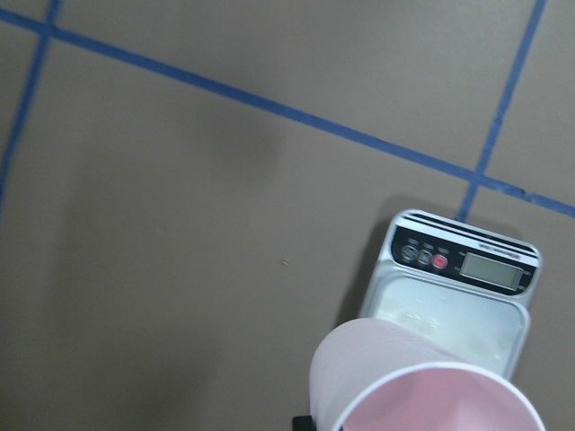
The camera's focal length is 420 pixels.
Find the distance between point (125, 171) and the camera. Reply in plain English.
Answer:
Maybe 14.4 in.
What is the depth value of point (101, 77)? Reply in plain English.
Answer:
14.0 in or so.
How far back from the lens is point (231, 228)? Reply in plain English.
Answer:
15.0 in from the camera.
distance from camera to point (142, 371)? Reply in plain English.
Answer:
Estimated at 15.4 in.
